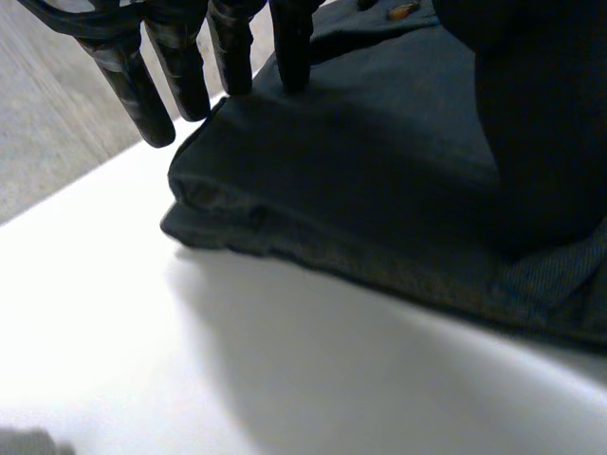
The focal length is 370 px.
| straight-line distance the surface at (23,69) to the surface at (14,172) (inches) | 5.0 |
| the surface at (116,147) camera distance (inches) | 21.0 |
| straight-line distance the surface at (116,147) to the surface at (10,192) (inches) | 5.6 |
| range to the surface at (45,219) (inches) | 17.3 |
| measured distance the surface at (38,173) to the surface at (45,219) (inches) | 3.4 |
